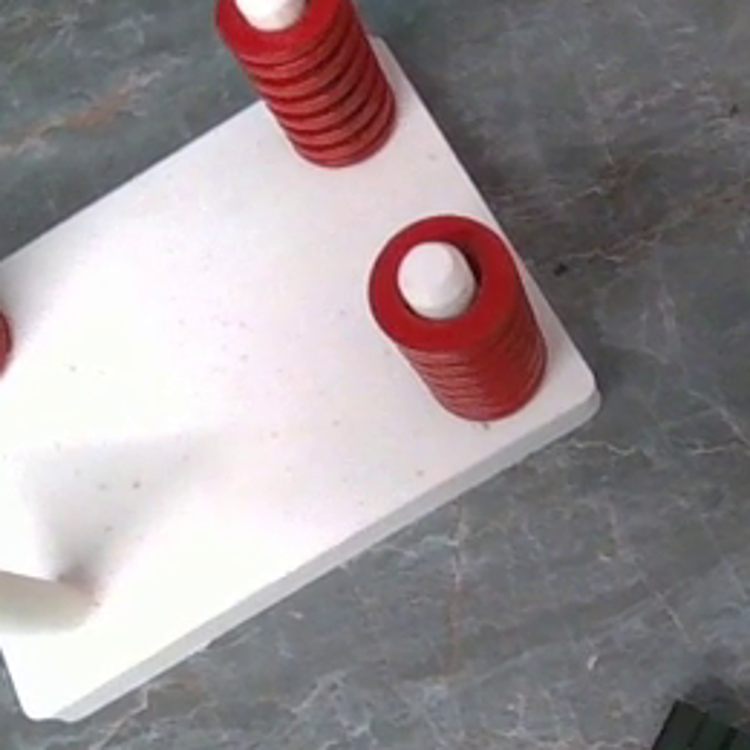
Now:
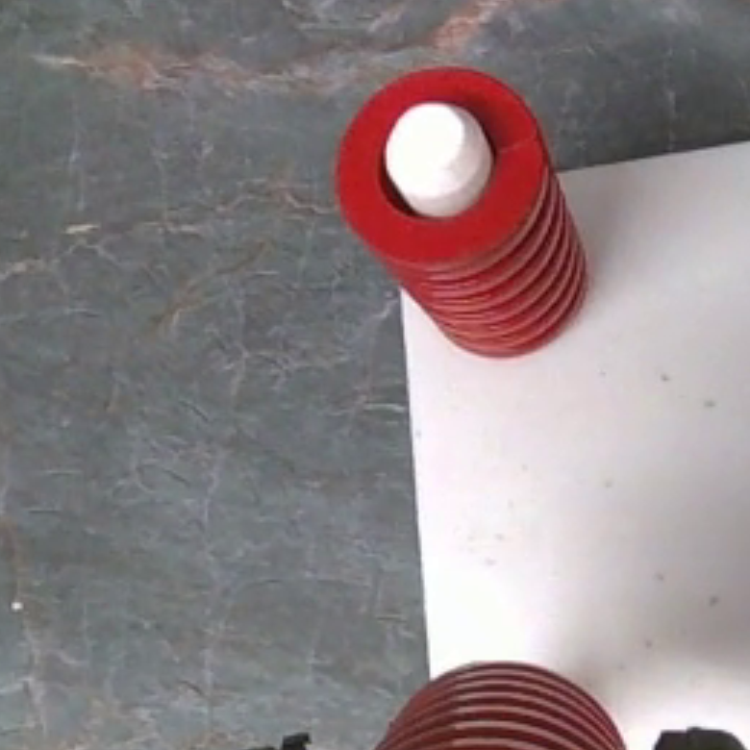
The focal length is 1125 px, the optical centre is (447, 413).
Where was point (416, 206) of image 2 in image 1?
out of view
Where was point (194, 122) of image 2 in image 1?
out of view
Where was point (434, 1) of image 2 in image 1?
out of view
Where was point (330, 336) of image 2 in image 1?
out of view
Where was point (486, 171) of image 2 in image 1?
out of view
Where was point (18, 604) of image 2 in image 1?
out of view
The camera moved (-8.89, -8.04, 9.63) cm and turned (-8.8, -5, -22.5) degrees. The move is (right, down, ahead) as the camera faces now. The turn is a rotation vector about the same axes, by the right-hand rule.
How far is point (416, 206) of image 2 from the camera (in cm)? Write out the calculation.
Same point in image 1: out of view, so can't triangulate
Estimated depth: about 15.1 cm
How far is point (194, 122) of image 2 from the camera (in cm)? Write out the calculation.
Same point in image 1: out of view, so can't triangulate
Estimated depth: about 23.8 cm
